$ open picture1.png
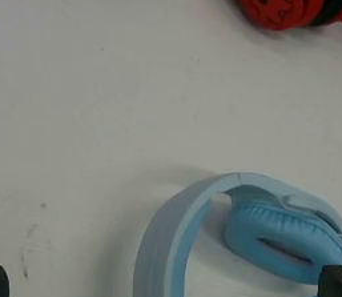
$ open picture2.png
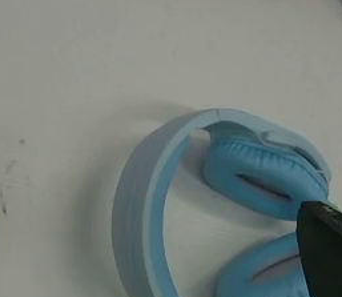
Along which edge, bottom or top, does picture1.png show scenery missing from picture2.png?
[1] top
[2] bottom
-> 1
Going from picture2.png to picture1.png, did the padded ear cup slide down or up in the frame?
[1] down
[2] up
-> 1
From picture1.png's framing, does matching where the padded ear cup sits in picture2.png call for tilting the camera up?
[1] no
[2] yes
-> 1
